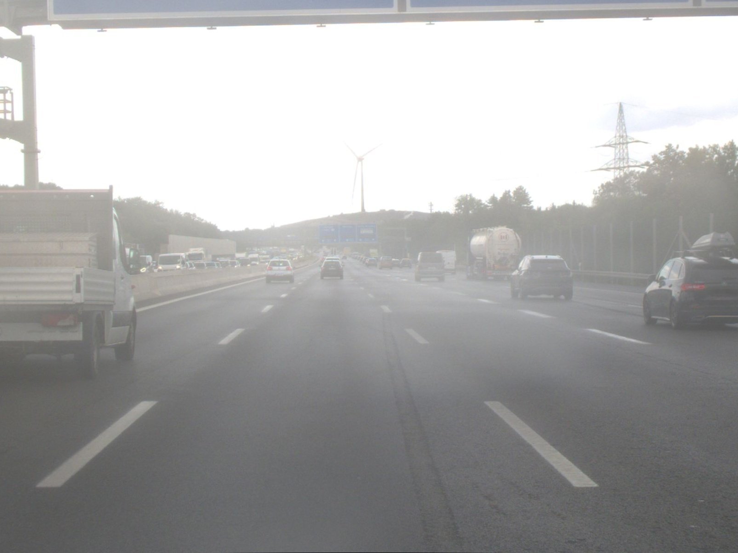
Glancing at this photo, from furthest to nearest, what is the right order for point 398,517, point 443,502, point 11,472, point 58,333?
point 58,333 → point 11,472 → point 443,502 → point 398,517

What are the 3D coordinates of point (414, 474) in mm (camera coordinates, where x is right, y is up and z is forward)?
(323, -1399, 11213)

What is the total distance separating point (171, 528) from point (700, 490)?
3.63 meters

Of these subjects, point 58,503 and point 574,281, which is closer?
point 58,503

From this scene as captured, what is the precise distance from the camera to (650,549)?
833 centimetres

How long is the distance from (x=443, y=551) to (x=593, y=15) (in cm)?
2020

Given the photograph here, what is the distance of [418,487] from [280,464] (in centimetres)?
137

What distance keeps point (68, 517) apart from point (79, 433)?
4.46 metres

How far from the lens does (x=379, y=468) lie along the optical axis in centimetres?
1138

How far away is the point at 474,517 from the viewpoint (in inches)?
364

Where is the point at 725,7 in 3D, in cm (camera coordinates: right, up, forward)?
(609, 457, 2705)

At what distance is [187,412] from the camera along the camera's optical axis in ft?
50.5

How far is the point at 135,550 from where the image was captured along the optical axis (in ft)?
27.3

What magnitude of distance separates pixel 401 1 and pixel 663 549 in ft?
64.2

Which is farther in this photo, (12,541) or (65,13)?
(65,13)

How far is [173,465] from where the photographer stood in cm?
1156

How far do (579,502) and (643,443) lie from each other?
3.37 m

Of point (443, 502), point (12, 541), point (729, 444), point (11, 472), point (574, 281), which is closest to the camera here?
point (12, 541)

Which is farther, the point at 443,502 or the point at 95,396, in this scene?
the point at 95,396

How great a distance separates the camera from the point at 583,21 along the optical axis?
27362 millimetres

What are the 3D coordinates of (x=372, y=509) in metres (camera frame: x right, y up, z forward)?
(0.02, -1.41, 9.58)

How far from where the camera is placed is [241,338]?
2937cm

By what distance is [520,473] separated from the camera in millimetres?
11255
